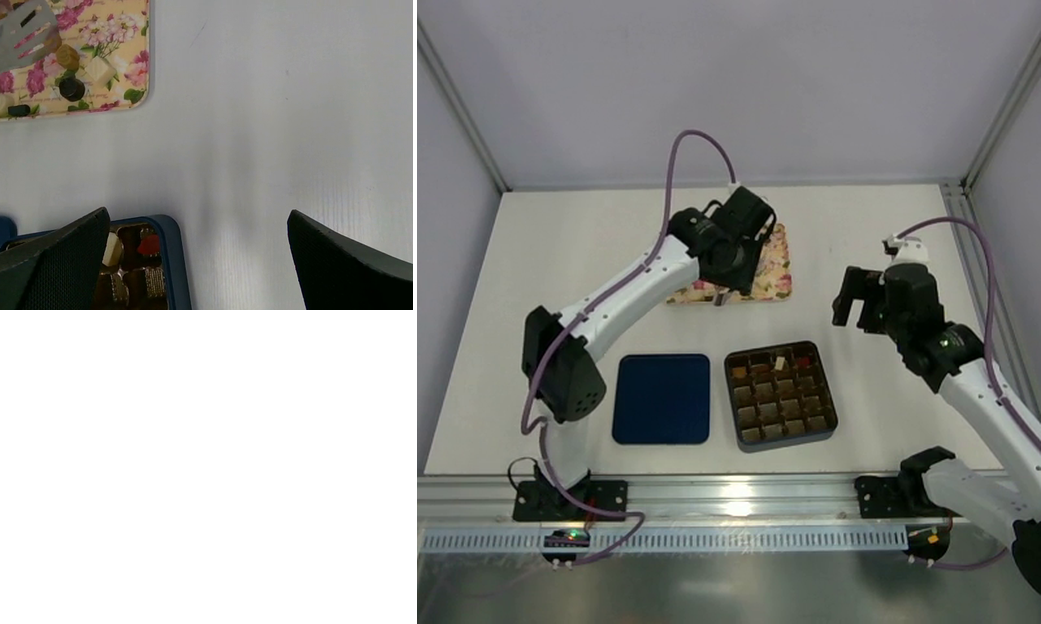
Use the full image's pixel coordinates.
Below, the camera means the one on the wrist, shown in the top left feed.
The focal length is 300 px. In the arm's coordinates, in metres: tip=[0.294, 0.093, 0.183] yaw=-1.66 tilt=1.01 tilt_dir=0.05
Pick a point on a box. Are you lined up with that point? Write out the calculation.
Box: pixel (174, 261)
Where the gripper would land if lowered vertically: (236, 216)
Error right in the image ≈ -0.056 m
Error up in the image ≈ -0.043 m
Image right, in the arm's axes = (cos(yaw), sin(yaw)) = (cos(-1.66), sin(-1.66)) = (-0.089, -0.996)
Image up, in the arm's axes = (-sin(yaw), cos(yaw)) = (0.996, -0.089)
Move = error right × image right + error up × image up = -0.056 × (-0.089, -0.996) + (-0.043) × (0.996, -0.089) = (-0.038, 0.060) m
Target = tip + move = (0.294, 0.093) + (-0.038, 0.060) = (0.256, 0.153) m
Length of the move = √((-0.038)² + 0.060²) = 0.071 m
Lined up (within 0.02 m)? 0.071 ≥ 0.02, so no
